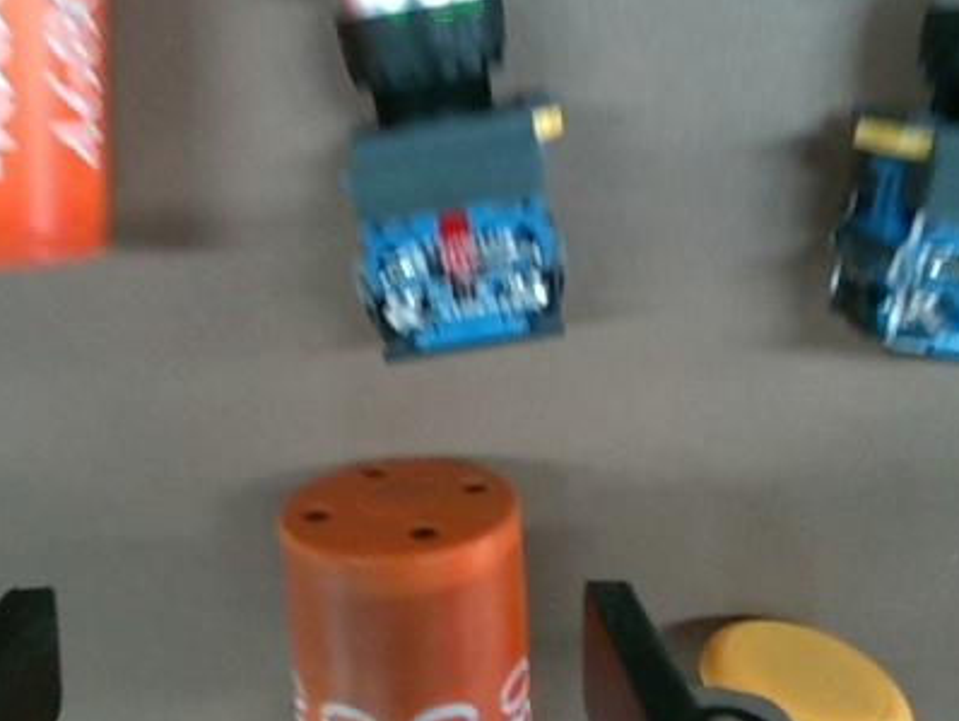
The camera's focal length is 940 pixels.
Relative to the jaws and in their own frame, the yellow-capped button at column 801, row 686 is 0.09 m right, 0.02 m down and 0.01 m forward.
